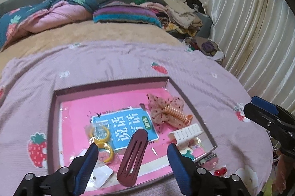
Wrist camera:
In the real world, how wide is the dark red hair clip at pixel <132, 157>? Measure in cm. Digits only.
3.4
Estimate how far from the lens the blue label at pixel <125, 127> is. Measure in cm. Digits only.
25.1
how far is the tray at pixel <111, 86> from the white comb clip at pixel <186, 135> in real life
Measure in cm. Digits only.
19.9
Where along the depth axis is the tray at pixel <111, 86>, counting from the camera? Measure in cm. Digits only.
29.7
